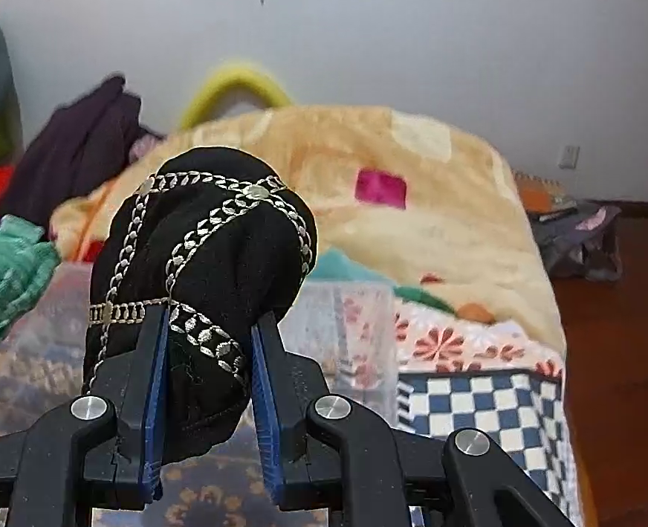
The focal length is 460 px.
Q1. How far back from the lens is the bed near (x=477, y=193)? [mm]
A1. 743

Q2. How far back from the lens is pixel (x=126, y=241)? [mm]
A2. 146

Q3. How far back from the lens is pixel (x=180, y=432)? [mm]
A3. 108

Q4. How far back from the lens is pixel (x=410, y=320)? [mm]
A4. 397

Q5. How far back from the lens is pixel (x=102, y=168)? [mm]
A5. 795

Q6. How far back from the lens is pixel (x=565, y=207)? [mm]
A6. 1330

